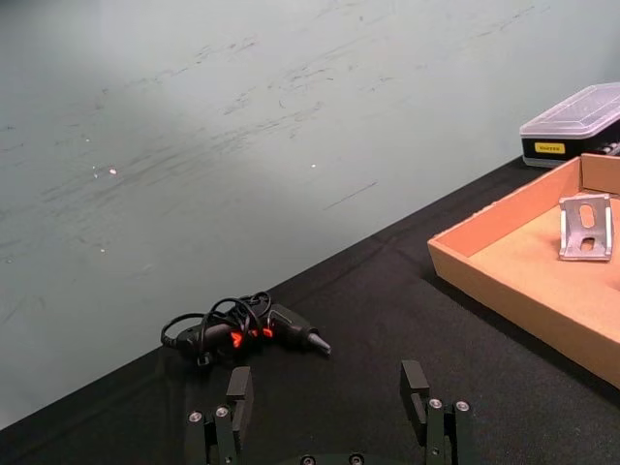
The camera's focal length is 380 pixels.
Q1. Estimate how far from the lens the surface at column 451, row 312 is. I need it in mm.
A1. About 323 mm from the camera.

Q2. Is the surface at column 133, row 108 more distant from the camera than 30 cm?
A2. yes

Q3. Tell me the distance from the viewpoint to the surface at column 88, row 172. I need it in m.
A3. Maybe 0.618 m.

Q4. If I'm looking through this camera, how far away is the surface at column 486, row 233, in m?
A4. Depth: 0.376 m.

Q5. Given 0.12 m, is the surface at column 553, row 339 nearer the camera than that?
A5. no

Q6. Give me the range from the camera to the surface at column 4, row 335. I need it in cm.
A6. Looks like 65.2 cm.

